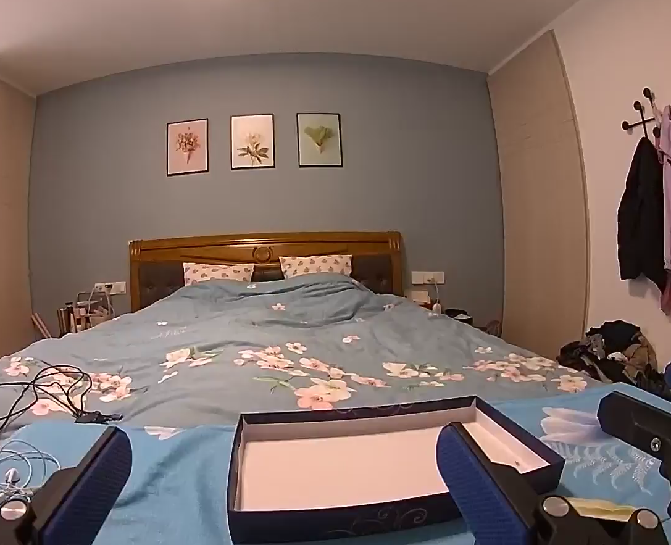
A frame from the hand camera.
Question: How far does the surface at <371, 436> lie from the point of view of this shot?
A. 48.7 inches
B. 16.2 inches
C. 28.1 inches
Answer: B. 16.2 inches

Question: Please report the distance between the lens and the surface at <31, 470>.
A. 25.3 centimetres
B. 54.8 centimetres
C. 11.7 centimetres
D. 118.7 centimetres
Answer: A. 25.3 centimetres

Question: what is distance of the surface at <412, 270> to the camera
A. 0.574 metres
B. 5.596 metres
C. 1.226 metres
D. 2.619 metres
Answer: D. 2.619 metres

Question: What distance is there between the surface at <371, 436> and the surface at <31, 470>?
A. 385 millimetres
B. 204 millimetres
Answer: A. 385 millimetres

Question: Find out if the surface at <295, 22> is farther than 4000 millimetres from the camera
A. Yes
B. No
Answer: B. No

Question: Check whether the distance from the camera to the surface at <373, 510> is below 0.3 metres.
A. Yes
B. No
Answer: A. Yes

